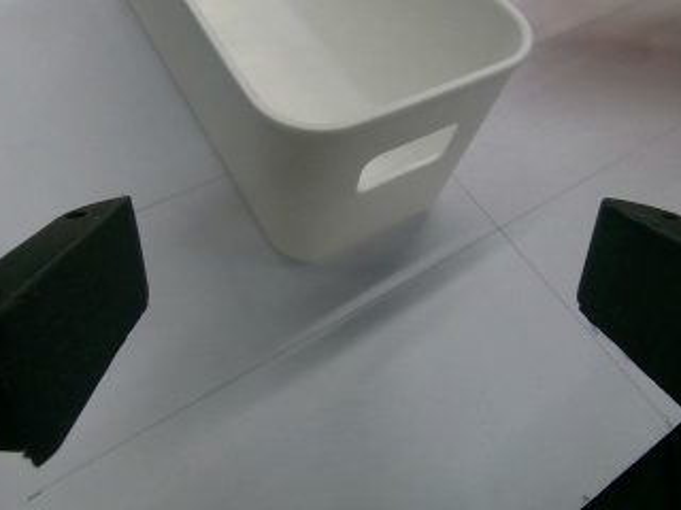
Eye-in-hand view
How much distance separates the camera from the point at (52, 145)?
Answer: Roughly 22.6 centimetres
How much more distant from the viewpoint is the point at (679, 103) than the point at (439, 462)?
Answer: Roughly 10.7 centimetres
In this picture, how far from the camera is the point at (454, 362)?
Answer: Roughly 19.3 centimetres
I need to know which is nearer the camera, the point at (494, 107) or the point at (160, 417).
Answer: The point at (160, 417)
